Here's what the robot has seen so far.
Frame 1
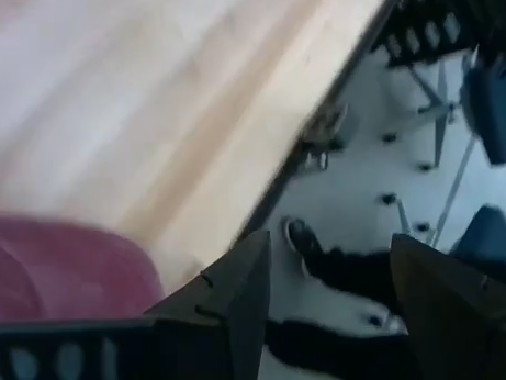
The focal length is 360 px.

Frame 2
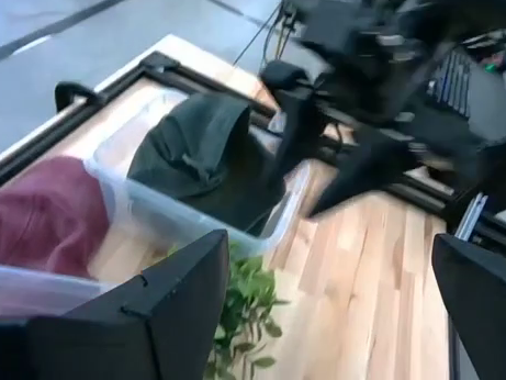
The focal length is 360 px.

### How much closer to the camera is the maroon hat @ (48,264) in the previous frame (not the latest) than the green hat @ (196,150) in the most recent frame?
0.255 meters.

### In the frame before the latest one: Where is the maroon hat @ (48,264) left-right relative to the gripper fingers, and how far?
Left by 0.171 meters.

